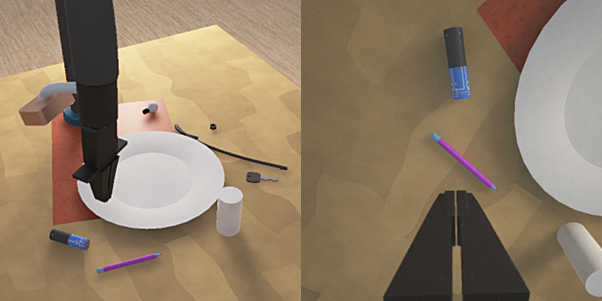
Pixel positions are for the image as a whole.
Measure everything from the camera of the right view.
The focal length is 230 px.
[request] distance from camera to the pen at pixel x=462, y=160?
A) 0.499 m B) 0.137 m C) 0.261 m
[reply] C
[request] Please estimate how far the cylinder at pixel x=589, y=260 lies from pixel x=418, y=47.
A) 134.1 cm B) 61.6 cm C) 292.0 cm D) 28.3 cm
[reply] D
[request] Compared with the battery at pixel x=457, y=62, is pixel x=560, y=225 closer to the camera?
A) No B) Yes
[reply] A
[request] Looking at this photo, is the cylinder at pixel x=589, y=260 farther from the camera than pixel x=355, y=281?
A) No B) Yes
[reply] A
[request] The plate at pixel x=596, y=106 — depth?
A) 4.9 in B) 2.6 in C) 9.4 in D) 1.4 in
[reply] C
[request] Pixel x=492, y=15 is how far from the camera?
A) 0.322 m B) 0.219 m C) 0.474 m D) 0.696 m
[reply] B
